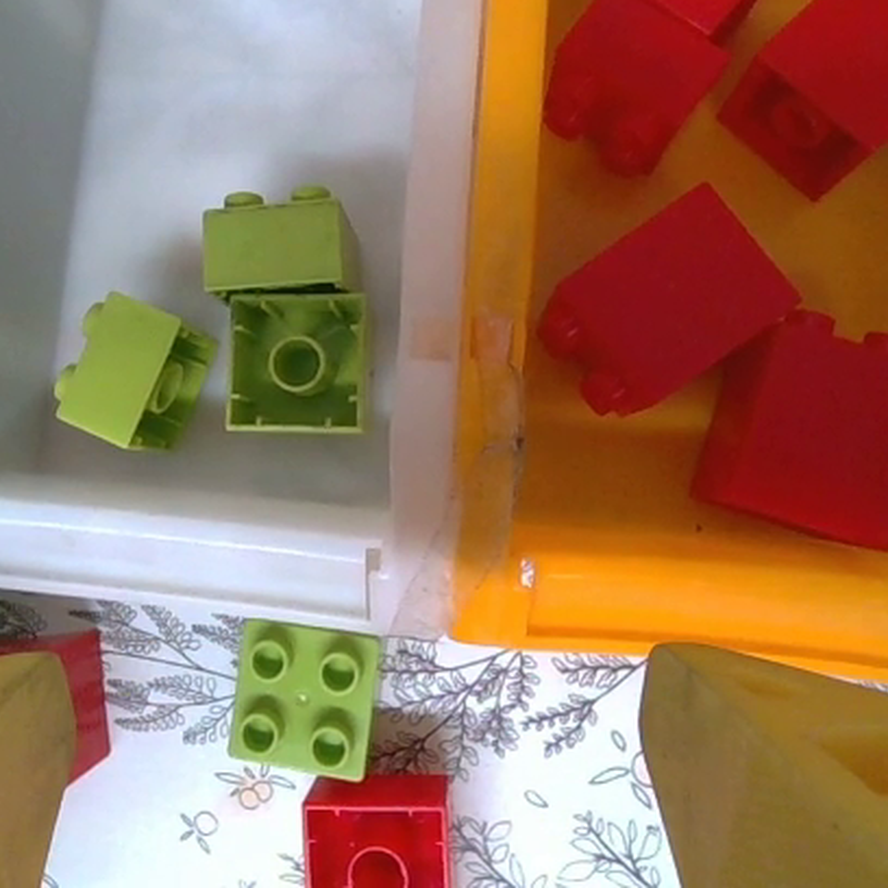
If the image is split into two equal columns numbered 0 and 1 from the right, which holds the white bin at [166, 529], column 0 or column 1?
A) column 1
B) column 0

A

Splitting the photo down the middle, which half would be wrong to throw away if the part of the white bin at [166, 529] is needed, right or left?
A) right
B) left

B

